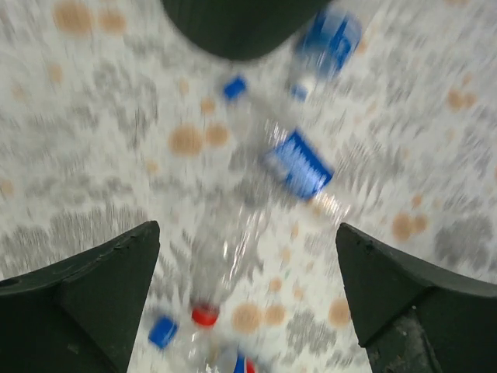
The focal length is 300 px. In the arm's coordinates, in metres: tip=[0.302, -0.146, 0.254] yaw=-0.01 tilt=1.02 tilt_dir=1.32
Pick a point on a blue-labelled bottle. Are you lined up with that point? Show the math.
Blue-labelled bottle: at (298, 163)
Where the gripper would land if lowered vertically: (177, 224)
Gap right in the picture ≈ 0.130 m
Gap up in the picture ≈ 0.075 m
Picture right, in the arm's axes = (cos(yaw), sin(yaw)) = (cos(-0.01), sin(-0.01)) = (1.000, -0.010)
Picture up, in the arm's axes = (-sin(yaw), cos(yaw)) = (0.010, 1.000)
Move = gap right × picture right + gap up × picture up = 0.130 × (1.000, -0.010) + 0.075 × (0.010, 1.000) = (0.131, 0.074) m
Target = tip + move = (0.302, -0.146) + (0.131, 0.074) = (0.433, -0.072) m
Length of the move = √(0.131² + 0.074²) = 0.150 m
Lined up (within 0.02 m)? 0.150 ≥ 0.02, so no
